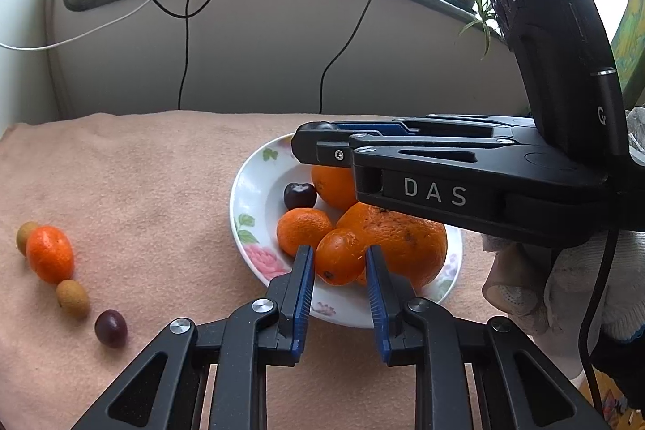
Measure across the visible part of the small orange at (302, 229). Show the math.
True size ~ 3.6 cm
Endpoints: (277, 237), (330, 222)
Apparent size = sqrt((330 - 277)**2 + (237 - 222)**2) = 55 px
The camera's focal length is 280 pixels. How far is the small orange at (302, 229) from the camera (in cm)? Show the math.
Distance from the camera = focal length * true size / apparent size = 280 * 3.6 / 55 = 18.3 cm
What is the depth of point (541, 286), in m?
0.088
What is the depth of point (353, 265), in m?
0.116
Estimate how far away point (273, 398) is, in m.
0.115
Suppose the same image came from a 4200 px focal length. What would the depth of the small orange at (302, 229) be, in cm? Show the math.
Distance from the camera = focal length * true size / apparent size = 4200 * 3.6 / 55 = 274.9 cm
